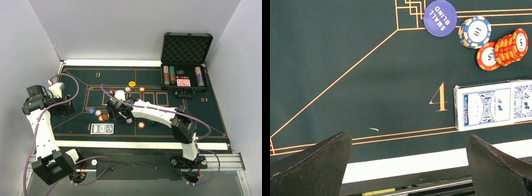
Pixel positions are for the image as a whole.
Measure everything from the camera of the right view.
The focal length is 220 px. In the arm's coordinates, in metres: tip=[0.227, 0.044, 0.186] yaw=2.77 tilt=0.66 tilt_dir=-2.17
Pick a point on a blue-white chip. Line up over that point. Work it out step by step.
Blue-white chip: pixel (475, 31)
Where the gripper would land: (392, 96)
Error right in the image ≈ 0.114 m
Error up in the image ≈ 0.092 m
Image right, in the arm's axes = (cos(yaw), sin(yaw)) = (cos(2.77), sin(2.77)) = (-0.932, 0.363)
Image up, in the arm's axes = (-sin(yaw), cos(yaw)) = (-0.363, -0.932)
Move = error right × image right + error up × image up = 0.114 × (-0.932, 0.363) + 0.092 × (-0.363, -0.932) = (-0.140, -0.044) m
Target = tip + move = (0.227, 0.044) + (-0.140, -0.044) = (0.087, 0.000) m
Length of the move = √((-0.140)² + (-0.044)²) = 0.147 m
Lined up to begin with (within 0.02 m)? 0.147 ≥ 0.02, so no
